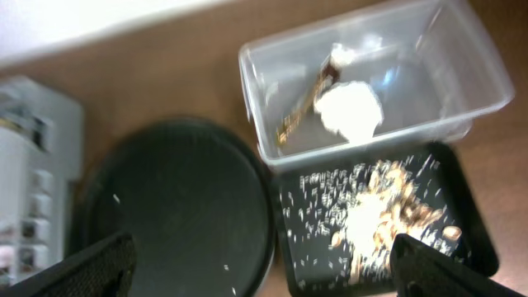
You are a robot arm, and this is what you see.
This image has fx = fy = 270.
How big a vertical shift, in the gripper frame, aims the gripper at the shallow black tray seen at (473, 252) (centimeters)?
Should be 21.7 cm down.
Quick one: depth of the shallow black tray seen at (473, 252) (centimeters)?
Somewhere near 37.1 cm.
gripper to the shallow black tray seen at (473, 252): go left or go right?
The answer is right.
